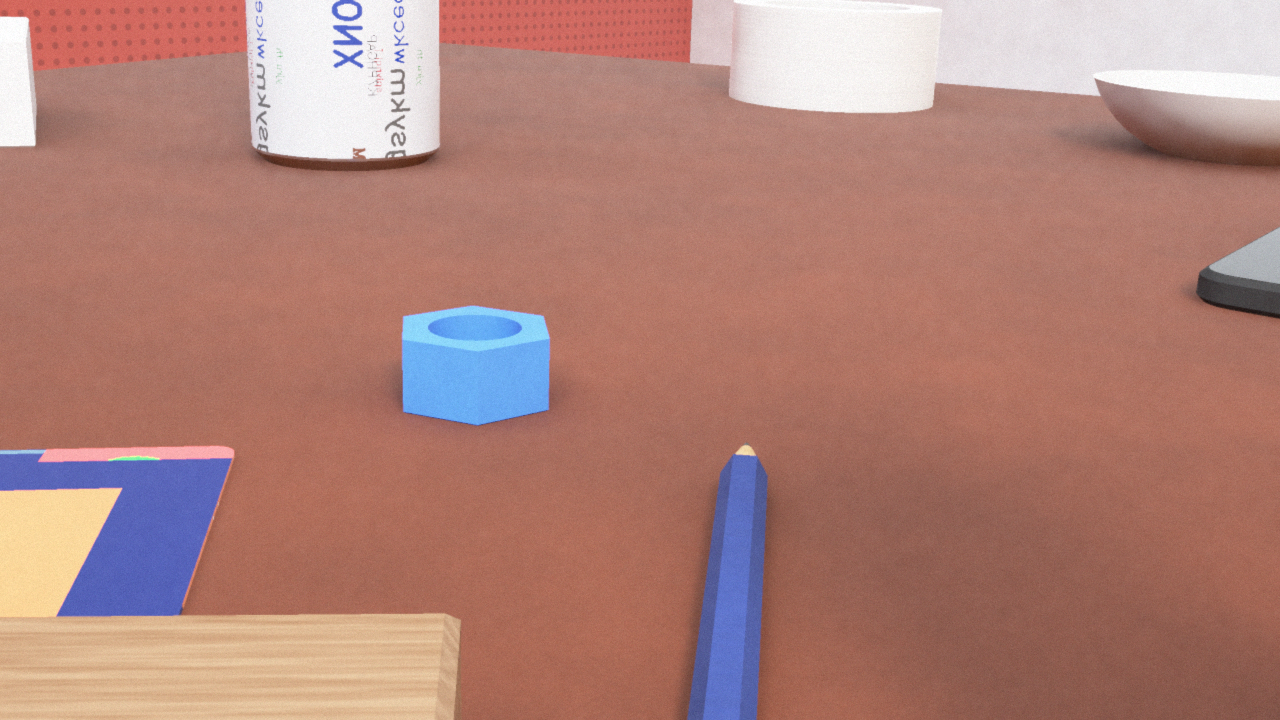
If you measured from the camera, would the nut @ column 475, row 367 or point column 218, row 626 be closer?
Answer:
Point column 218, row 626
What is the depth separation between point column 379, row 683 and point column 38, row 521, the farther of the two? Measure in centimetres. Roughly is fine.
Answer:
8 cm
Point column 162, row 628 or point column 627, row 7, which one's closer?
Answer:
Point column 162, row 628
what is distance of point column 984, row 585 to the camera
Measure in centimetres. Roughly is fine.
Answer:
19 cm
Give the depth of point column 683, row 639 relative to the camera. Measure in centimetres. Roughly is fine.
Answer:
17 cm
